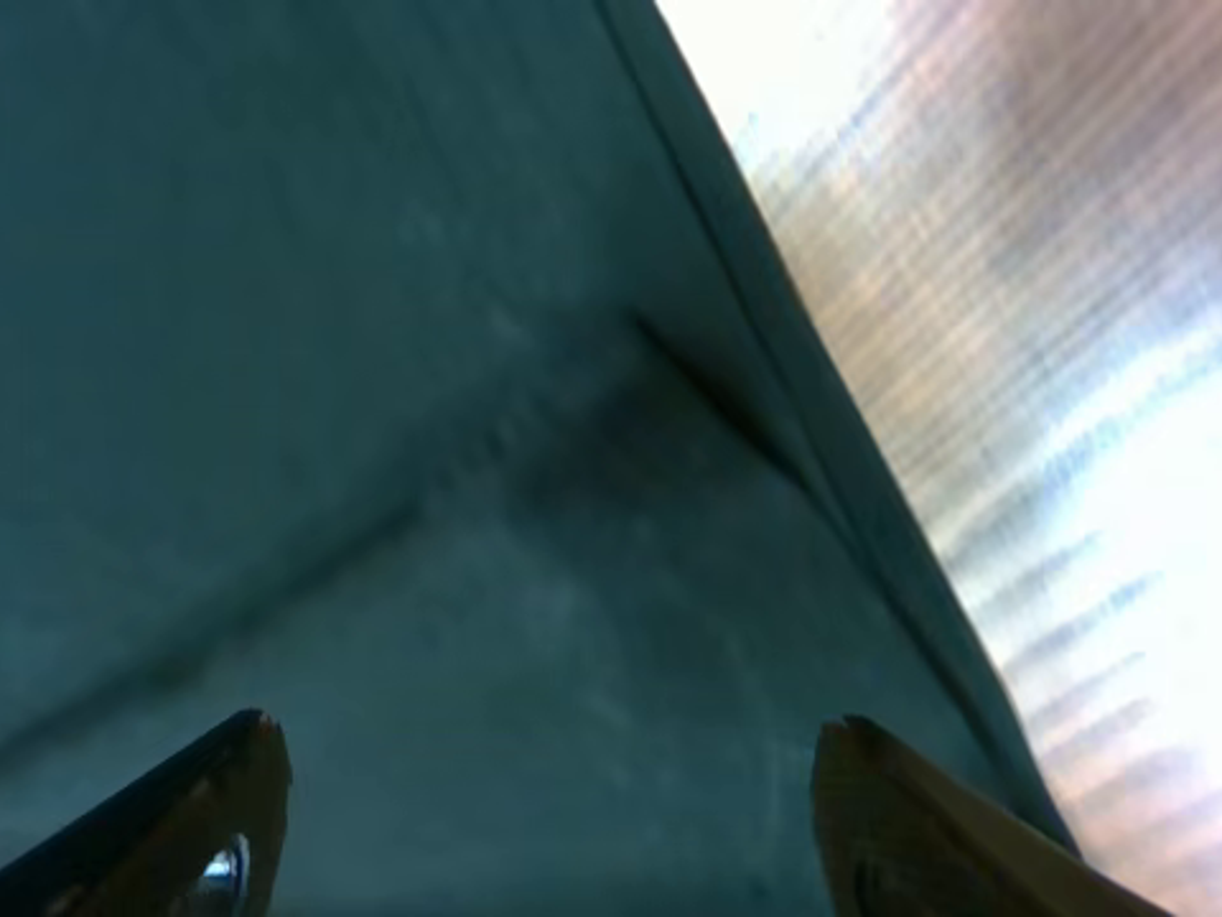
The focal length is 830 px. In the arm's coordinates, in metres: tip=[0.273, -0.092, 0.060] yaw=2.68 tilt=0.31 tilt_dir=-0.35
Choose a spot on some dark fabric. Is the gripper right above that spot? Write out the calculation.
Dark fabric: pixel (202, 457)
Spot straight below the gripper: (663, 483)
Offset right in the image ≈ -0.107 m
Offset up in the image ≈ -0.012 m (as if seen from straight overhead; perspective puts the point's pixel above the landing spot)
Image right, in the arm's axes = (cos(yaw), sin(yaw)) = (cos(2.68), sin(2.68)) = (-0.895, 0.445)
Image up, in the arm's axes = (-sin(yaw), cos(yaw)) = (-0.445, -0.895)
Move = offset right × image right + offset up × image up = -0.107 × (-0.895, 0.445) + (-0.012) × (-0.445, -0.895) = (0.101, -0.037) m
Goal = tip + move = (0.273, -0.092) + (0.101, -0.037) = (0.374, -0.129) m
Length of the move = √(0.101² + (-0.037)²) = 0.108 m
Lined up (within 0.02 m)? 0.108 ≥ 0.02, so no
